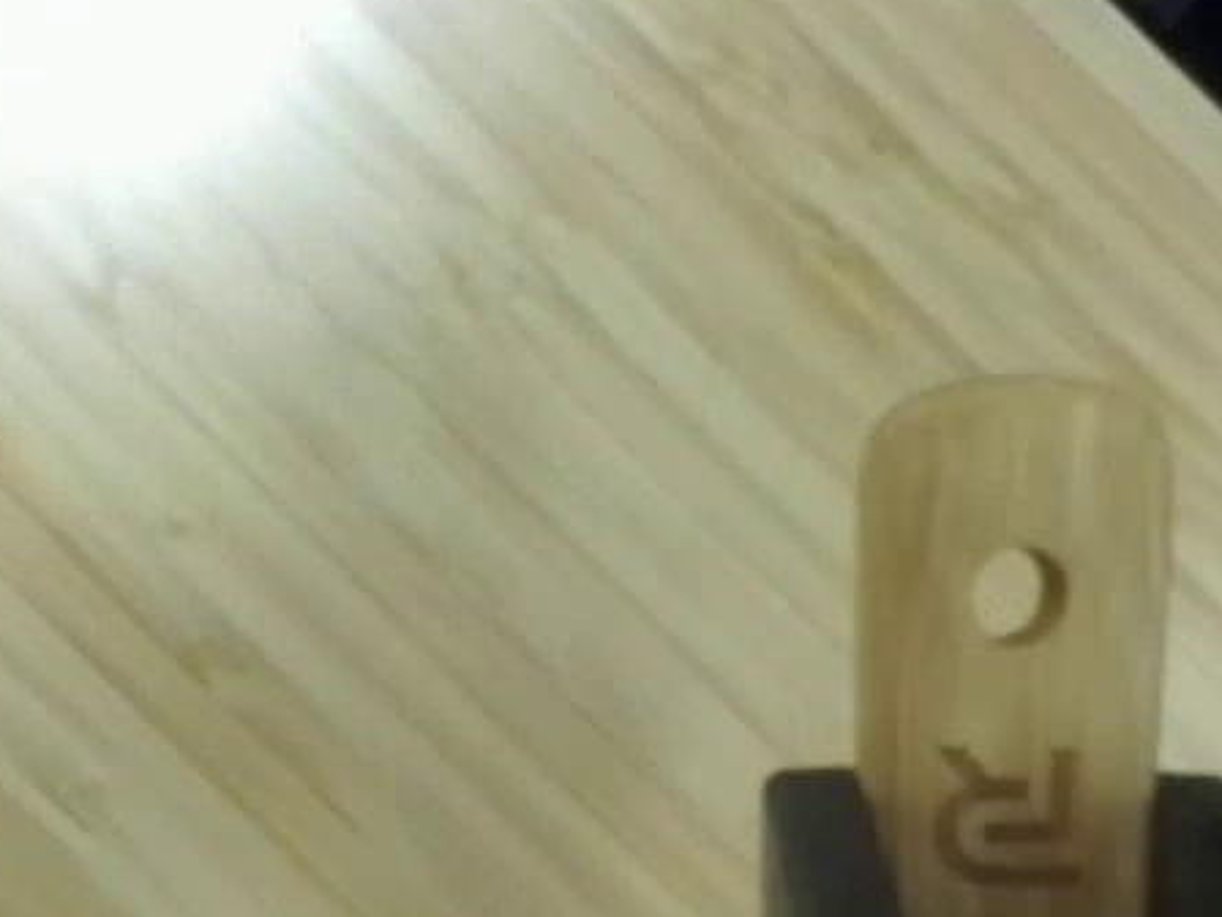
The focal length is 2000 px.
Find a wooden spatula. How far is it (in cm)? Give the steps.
Location: (1016, 470)
Edge pixels: (876, 818), (1146, 818)
Apparent size = 1146 - 876 = 270 px
Actual size ≈ 2.2 cm
Distance from the camera = focal length × actual size / apparent size = 2000 × 2.2 / 270 = 16.3 cm
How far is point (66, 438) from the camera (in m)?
0.23
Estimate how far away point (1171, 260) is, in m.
0.24
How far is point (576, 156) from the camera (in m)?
0.23
